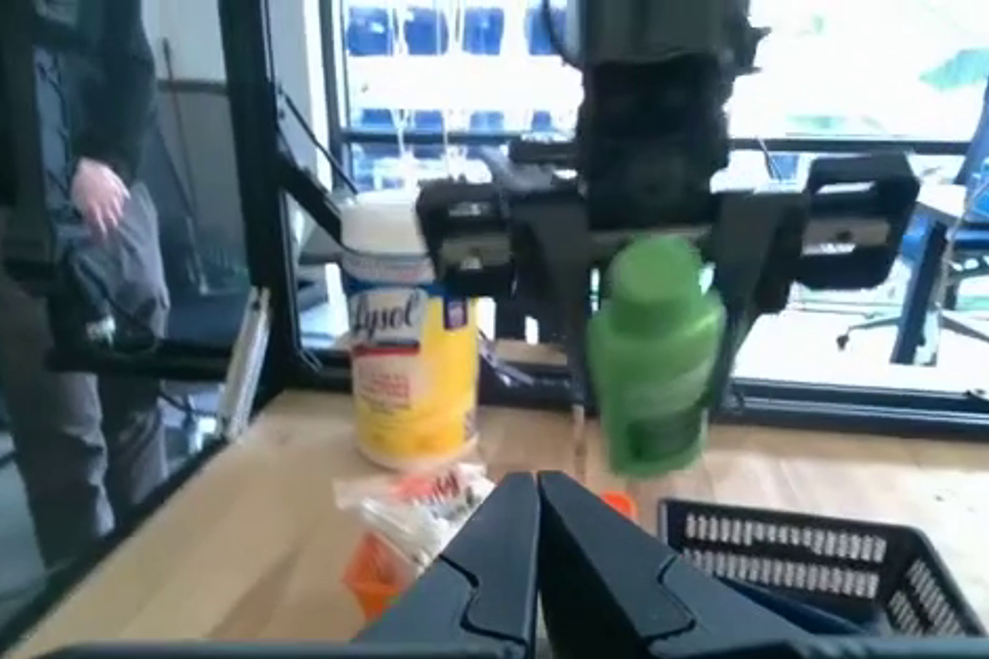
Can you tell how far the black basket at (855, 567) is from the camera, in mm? 415 mm
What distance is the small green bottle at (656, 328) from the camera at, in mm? 181 mm
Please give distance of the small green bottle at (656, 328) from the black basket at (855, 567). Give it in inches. 12.8 in
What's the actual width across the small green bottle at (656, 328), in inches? 1.4 in
